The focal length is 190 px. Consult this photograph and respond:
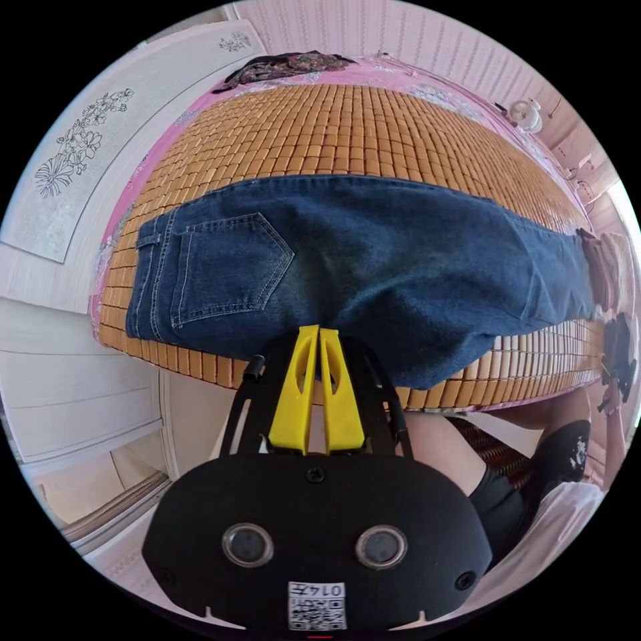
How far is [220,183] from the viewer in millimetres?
220

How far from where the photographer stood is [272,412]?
0.07 m

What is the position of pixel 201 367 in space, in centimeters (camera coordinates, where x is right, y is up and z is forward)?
(-15.1, -5.0, 20.3)

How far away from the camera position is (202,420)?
0.72 metres

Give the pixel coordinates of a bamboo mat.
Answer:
(333,127)

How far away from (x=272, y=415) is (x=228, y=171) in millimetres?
354

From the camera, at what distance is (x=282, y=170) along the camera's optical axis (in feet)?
0.70

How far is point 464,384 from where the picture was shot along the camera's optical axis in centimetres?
18.4

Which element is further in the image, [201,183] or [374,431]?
[201,183]

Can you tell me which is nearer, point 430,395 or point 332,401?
point 332,401

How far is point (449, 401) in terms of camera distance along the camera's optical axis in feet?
0.61

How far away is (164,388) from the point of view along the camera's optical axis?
71.7 cm

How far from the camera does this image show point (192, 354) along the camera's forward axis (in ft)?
0.67

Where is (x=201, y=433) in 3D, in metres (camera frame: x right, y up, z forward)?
(-0.589, -0.513, 0.716)

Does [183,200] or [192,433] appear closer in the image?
[183,200]

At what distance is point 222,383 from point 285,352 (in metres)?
0.15

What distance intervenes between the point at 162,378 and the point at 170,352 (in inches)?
31.93

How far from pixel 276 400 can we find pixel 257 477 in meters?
0.03

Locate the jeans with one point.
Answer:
[373, 267]
